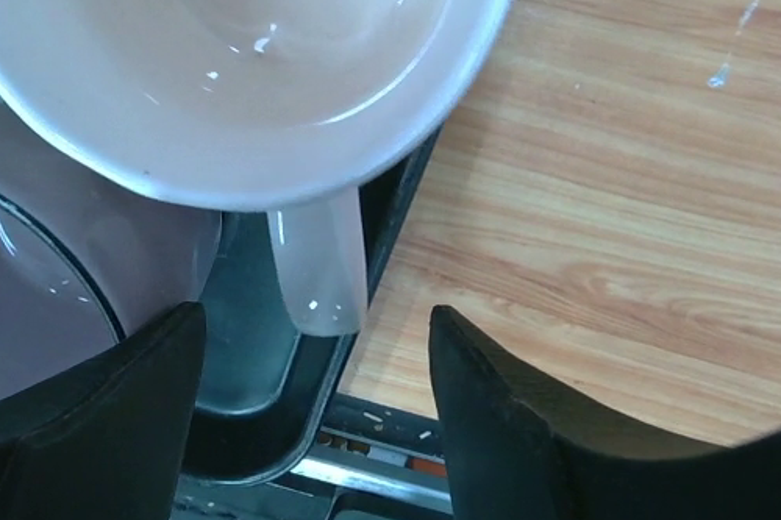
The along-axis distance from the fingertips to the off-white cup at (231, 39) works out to 7.4 cm.
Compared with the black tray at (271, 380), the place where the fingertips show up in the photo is higher.
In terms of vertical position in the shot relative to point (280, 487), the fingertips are further up.
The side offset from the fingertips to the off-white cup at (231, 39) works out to 2.5 cm left.
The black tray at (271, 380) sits 8.9 cm from the gripper's fingertips.
